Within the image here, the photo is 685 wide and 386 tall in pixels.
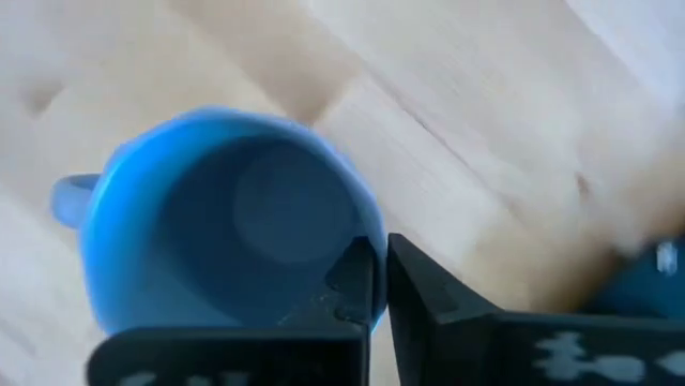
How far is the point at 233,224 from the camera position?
0.150 m

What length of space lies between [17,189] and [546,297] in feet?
1.010

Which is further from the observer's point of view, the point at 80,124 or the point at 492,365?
the point at 80,124

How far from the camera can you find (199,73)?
185 mm

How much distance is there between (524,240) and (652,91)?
0.101 m

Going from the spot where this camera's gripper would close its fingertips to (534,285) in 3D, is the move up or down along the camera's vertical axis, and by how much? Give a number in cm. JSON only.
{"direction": "down", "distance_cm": 3.4}

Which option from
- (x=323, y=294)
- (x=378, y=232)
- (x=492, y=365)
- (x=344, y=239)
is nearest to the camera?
(x=492, y=365)

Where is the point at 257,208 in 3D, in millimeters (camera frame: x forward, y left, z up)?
(152, 37, -7)

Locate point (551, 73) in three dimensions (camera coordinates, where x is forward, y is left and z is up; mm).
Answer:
(181, -111, 63)

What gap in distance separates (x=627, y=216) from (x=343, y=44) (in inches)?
7.15

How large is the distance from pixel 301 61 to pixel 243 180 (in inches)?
2.97

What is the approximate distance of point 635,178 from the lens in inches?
7.37

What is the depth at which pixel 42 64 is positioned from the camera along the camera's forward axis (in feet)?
0.611

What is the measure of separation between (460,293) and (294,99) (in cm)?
14.6

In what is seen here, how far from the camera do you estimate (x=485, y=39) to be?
0.180 meters

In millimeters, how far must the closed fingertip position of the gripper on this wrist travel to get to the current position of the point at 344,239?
44

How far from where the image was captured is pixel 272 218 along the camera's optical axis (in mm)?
153

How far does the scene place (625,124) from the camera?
184mm

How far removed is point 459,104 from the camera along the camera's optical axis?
0.184m

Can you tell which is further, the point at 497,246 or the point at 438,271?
the point at 497,246

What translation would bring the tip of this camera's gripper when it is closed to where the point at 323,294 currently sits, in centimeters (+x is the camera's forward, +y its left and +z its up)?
(-4.2, 1.4, -0.1)

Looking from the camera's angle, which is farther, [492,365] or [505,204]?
[505,204]

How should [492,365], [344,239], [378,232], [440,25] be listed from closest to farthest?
[492,365] < [378,232] < [344,239] < [440,25]

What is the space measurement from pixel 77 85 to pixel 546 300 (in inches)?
11.33

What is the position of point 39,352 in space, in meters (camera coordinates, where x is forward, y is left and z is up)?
(0.210, 0.184, -0.097)

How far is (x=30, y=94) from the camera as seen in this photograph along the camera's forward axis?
0.189m

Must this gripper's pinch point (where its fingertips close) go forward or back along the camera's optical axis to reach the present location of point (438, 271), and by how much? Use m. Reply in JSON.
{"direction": "back", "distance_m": 0.032}
